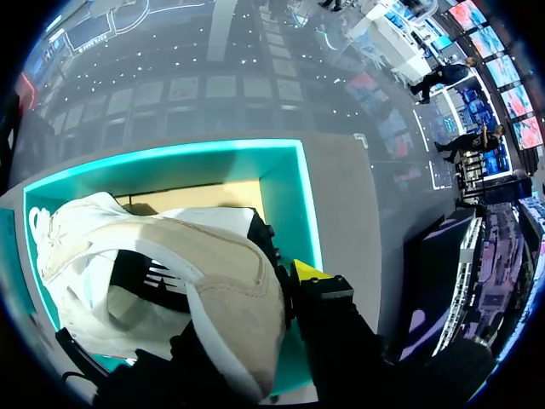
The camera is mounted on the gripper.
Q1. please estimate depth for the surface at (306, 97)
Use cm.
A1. about 35.8 centimetres

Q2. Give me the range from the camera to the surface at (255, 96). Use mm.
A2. about 313 millimetres

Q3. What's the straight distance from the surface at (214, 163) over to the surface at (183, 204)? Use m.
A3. about 0.115 metres

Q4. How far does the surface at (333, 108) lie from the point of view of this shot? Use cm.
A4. about 38.5 centimetres

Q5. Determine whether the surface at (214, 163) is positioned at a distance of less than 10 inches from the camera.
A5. yes

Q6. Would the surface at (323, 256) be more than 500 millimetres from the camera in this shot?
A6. no

